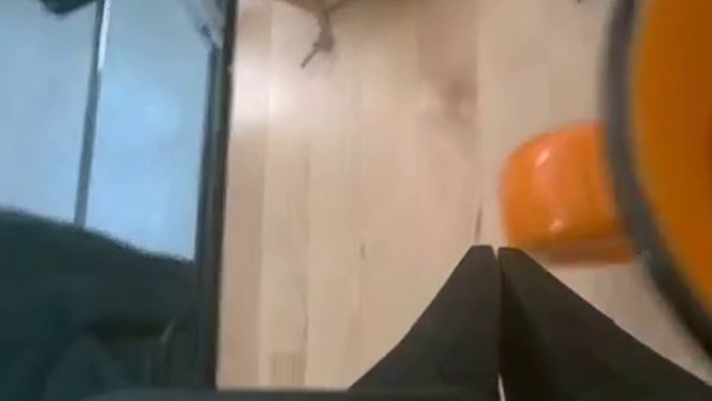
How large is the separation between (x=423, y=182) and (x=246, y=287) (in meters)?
0.17

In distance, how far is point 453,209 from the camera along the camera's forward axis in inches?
14.18

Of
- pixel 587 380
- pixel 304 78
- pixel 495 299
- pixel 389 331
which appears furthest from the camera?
pixel 304 78

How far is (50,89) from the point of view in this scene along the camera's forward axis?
8.712 ft

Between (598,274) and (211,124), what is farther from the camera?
(211,124)

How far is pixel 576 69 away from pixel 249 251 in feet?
0.92

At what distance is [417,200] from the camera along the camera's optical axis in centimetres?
37.8

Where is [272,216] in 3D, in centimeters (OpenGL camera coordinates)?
(-6.2, -1.2, -45.6)

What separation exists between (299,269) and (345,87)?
0.455 feet

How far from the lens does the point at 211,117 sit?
52.1cm

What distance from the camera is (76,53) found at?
101.66 inches

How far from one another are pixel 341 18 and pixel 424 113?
0.12 meters

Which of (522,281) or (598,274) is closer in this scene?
(522,281)

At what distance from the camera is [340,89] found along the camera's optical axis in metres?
0.44

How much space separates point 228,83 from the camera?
514mm

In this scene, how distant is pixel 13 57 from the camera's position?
9.521 feet

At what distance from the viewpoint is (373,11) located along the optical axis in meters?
0.43

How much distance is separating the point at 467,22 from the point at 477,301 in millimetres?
331

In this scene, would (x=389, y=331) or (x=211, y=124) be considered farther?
(x=211, y=124)

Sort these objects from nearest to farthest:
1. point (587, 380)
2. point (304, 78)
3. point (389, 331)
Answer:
1. point (587, 380)
2. point (389, 331)
3. point (304, 78)

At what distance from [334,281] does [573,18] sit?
234 millimetres

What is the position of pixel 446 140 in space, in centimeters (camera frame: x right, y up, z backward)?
(6.0, 3.9, -37.2)

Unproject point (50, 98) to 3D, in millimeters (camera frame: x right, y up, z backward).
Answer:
(-1291, 440, -2642)
